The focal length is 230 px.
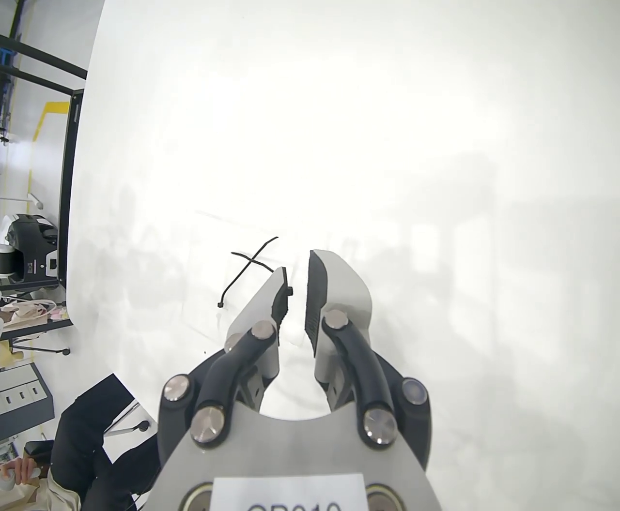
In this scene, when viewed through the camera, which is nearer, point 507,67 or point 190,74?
point 507,67

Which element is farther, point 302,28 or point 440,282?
point 302,28

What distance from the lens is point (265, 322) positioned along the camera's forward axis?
8.6cm

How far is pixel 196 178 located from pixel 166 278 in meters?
0.117

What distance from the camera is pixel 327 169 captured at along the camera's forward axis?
166 mm

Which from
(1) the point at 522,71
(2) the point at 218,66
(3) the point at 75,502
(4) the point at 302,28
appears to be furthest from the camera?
(3) the point at 75,502

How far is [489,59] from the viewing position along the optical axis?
11.5 cm

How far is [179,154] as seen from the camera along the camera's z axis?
0.771 ft

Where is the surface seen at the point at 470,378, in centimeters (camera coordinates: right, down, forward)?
(10.1, 7.0, 13.6)

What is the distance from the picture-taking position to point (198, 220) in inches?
9.05

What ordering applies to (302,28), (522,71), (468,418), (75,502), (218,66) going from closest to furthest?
1. (522,71)
2. (468,418)
3. (302,28)
4. (218,66)
5. (75,502)

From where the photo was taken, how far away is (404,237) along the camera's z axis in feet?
0.482

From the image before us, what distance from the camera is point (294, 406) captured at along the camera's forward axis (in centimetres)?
19.6

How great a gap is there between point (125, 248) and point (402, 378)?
0.345 meters

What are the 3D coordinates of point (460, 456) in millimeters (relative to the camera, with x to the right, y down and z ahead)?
(101, 122, 141)

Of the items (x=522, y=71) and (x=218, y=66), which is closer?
(x=522, y=71)

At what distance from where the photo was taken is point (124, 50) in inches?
10.70

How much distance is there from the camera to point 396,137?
143 mm

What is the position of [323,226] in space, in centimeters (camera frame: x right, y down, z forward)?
(1.5, -2.5, 17.1)

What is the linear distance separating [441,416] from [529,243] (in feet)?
0.384

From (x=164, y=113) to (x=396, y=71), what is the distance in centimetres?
23.9

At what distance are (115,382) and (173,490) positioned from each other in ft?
3.505

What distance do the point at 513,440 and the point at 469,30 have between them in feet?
0.797
